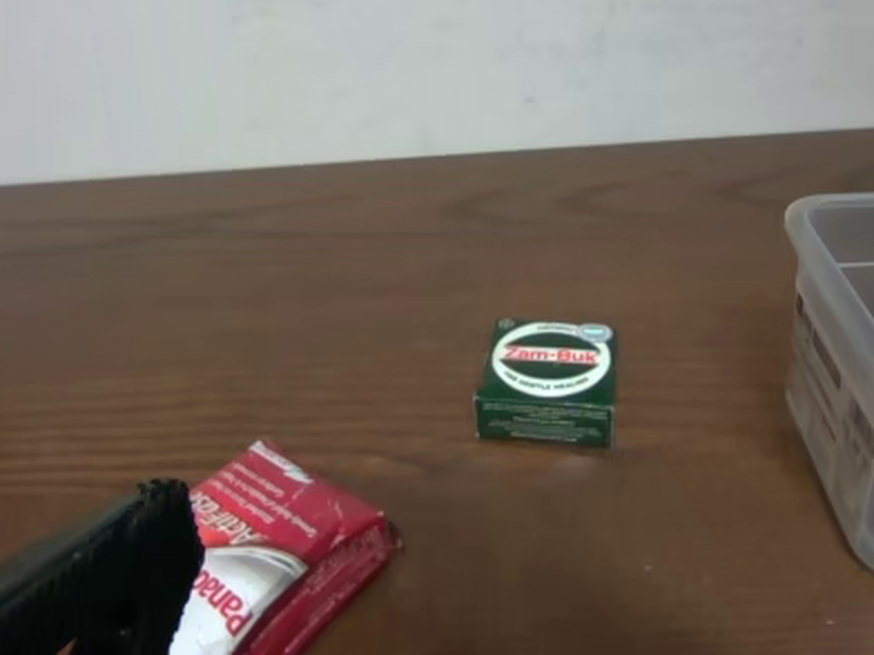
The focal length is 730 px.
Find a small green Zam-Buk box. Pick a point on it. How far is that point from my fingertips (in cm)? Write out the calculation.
Where the fingertips would meet: pixel (516, 511), depth ≈ 9.5 cm
Small green Zam-Buk box: pixel (545, 399), depth ≈ 32.0 cm
Ahead = object depth - fingertip depth = 32.0 - 9.5 = 22.5 cm
Right of the fingertips ≈ 1.0 cm
Down from the fingertips ≈ 3.0 cm
Straight-line distance = √(ahead² + right² + down²) = √(22.5² + 1.0² + 3.0²) = 22.7 cm
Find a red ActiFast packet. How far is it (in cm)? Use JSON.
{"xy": [297, 540], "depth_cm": 24.8}
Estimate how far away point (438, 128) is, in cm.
60.5
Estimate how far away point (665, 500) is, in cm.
30.1
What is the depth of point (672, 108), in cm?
60.4
